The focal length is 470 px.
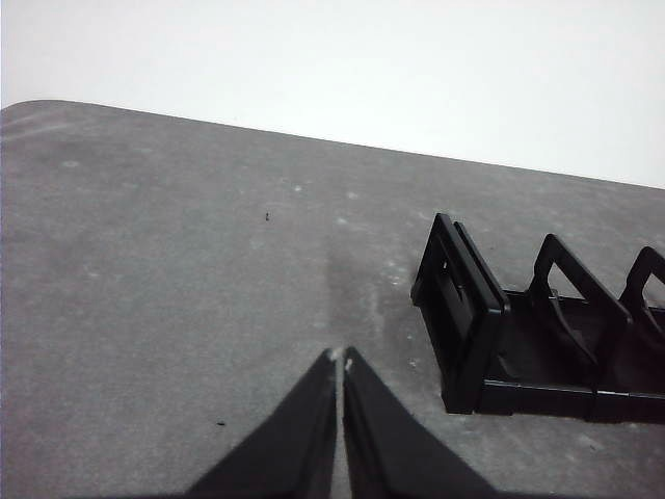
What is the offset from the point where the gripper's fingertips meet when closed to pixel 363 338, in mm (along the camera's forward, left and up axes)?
(210, -15, -33)

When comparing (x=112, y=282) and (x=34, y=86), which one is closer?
(x=112, y=282)

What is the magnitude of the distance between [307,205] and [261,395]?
270 mm

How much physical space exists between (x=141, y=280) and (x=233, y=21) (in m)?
0.437

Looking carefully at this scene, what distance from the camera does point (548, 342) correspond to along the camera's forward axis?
0.353 m

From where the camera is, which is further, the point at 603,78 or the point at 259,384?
the point at 603,78

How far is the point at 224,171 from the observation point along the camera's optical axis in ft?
1.812

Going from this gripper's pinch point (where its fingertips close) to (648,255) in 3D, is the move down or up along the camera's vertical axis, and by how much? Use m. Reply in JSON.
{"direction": "up", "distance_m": 0.026}

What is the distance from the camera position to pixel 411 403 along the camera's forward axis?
0.947ft

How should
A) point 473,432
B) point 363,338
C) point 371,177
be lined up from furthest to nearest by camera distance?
point 371,177
point 363,338
point 473,432

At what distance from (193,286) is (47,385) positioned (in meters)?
0.117

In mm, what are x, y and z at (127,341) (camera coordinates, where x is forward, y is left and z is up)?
(294, 132, -57)

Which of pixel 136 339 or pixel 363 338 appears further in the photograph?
pixel 363 338

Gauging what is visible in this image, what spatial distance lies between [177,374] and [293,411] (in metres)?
0.213

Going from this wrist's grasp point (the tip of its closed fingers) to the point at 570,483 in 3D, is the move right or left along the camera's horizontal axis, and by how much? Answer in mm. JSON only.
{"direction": "right", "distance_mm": 125}

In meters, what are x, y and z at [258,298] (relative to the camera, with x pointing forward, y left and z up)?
(0.353, 0.061, -0.037)

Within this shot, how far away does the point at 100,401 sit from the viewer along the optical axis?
0.254 m

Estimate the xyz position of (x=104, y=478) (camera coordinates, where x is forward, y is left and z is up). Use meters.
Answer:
(0.218, 0.109, -0.106)

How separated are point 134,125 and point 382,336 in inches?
19.04

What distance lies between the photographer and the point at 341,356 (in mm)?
115

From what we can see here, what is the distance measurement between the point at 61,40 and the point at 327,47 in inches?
14.24

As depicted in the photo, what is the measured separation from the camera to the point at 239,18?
635mm

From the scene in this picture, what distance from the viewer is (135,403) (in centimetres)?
25.6

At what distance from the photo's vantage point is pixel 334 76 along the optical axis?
67.2 centimetres

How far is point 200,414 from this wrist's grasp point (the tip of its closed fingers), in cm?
16.6

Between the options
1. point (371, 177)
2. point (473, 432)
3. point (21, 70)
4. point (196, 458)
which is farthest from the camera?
point (21, 70)

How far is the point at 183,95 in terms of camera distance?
0.683m
